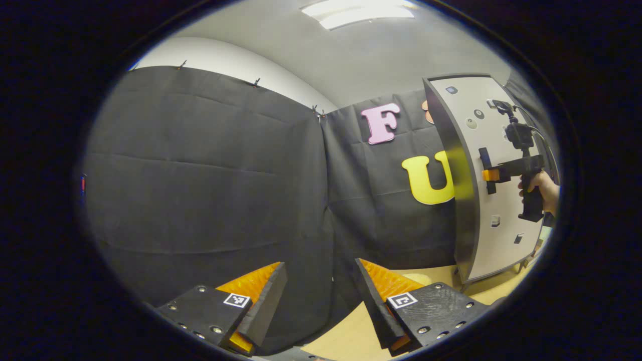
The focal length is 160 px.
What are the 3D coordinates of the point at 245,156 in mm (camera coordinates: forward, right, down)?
(721, -368, -140)

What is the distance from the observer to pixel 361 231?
84.6cm

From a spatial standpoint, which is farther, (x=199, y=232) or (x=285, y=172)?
(x=285, y=172)

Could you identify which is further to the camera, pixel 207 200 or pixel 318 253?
pixel 318 253

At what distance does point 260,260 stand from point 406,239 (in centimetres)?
73.8

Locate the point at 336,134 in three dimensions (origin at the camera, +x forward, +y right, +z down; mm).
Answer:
(1059, 110, -369)

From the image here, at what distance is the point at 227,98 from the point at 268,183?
0.606 meters

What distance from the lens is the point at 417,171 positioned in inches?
28.63

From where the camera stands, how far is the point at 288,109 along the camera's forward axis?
3.417ft

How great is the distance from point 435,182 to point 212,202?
1038 mm

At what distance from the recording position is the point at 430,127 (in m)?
0.725

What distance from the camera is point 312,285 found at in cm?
78.7

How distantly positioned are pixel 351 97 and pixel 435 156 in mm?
2254

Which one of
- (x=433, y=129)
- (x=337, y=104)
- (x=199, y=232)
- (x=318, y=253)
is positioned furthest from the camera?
(x=337, y=104)

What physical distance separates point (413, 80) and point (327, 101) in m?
1.487

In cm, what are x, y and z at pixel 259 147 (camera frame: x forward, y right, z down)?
(79.3, -32.6, -20.6)

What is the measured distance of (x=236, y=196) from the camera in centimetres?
64.0

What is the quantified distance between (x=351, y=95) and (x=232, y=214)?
266.2 cm

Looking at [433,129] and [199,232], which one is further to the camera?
[433,129]

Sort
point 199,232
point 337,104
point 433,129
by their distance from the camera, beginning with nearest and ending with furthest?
point 199,232 → point 433,129 → point 337,104

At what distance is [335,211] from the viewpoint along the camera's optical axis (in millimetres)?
935

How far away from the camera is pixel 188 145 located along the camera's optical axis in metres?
0.489

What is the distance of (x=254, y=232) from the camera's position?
0.658 m
